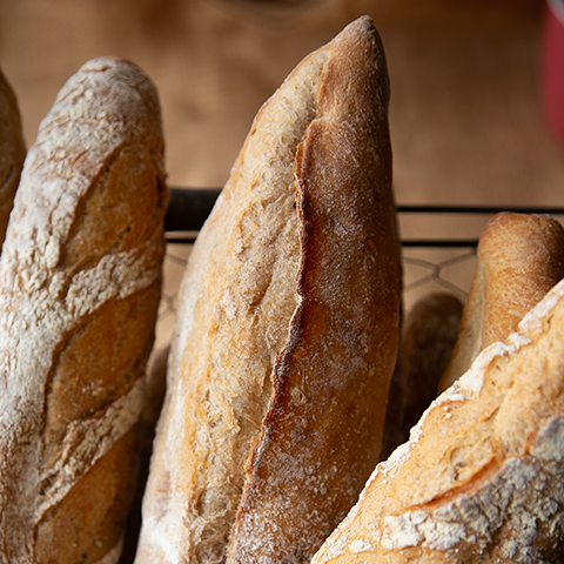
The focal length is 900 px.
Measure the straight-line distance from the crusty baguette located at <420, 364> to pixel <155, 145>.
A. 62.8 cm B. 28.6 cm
B
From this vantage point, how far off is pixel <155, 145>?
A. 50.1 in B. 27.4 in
B
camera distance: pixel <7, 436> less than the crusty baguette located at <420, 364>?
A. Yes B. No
A
